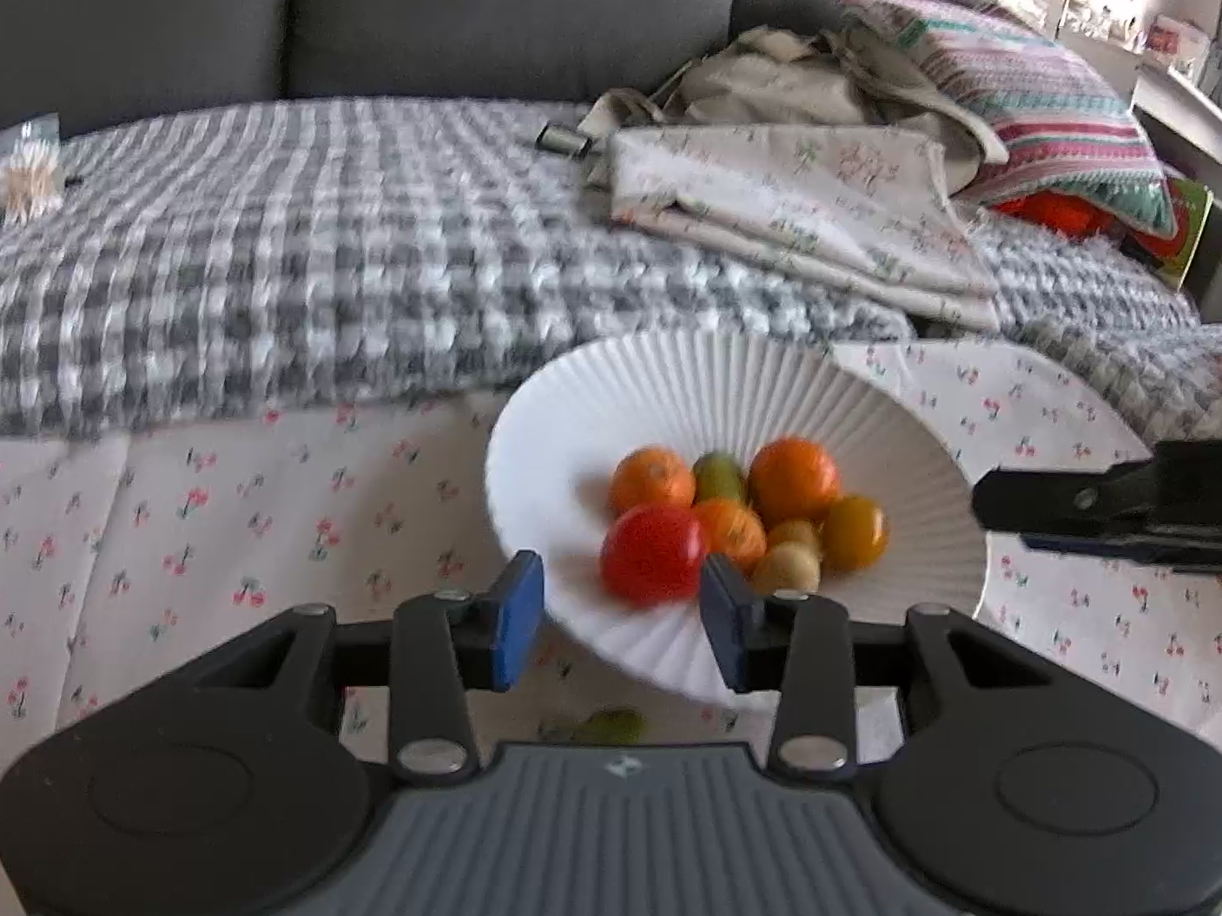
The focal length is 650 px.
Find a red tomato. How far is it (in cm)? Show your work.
Pixel: (657, 545)
Edge pixels: (653, 504), (653, 603)
Span in pixels = 603 - 504 = 99 px
Actual span: about 3.5 cm
Distance = focal length * actual span / span in pixels = 650 * 3.5 / 99 = 23.0 cm
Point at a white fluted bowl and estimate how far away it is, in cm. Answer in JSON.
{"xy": [696, 392], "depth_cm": 32.6}
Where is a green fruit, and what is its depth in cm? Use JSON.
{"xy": [719, 475], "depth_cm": 27.4}
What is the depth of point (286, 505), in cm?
26.1
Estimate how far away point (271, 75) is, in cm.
64.1
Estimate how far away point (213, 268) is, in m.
0.301
